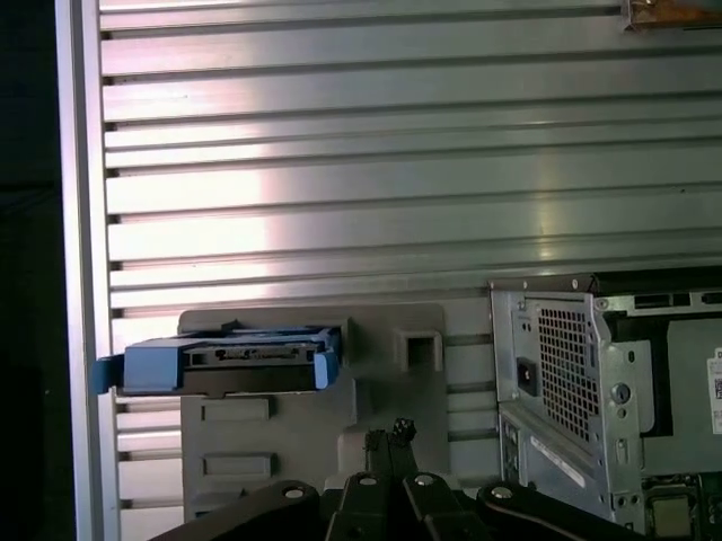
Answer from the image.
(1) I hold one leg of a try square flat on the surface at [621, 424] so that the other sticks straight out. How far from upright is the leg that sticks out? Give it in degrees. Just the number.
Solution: 2
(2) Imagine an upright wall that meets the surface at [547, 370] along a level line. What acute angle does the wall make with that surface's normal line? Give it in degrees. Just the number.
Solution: 89
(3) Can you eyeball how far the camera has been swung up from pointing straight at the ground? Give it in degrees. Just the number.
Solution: 3
